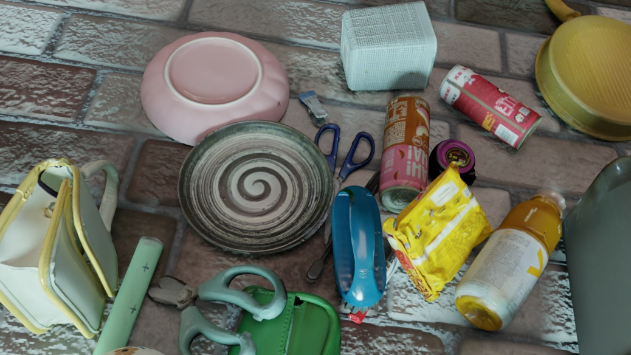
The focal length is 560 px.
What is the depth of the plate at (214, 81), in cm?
72.1
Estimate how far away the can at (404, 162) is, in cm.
68.6
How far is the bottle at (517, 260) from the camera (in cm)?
62.6
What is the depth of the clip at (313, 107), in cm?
73.1
